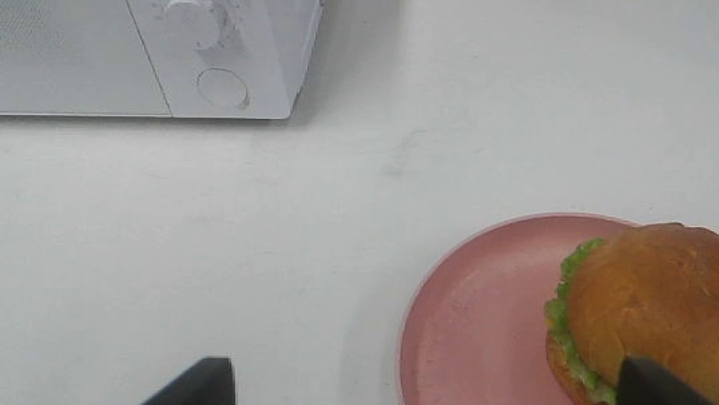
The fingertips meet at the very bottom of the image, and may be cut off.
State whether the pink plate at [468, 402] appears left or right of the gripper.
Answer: Right
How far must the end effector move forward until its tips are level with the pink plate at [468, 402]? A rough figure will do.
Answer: 21cm
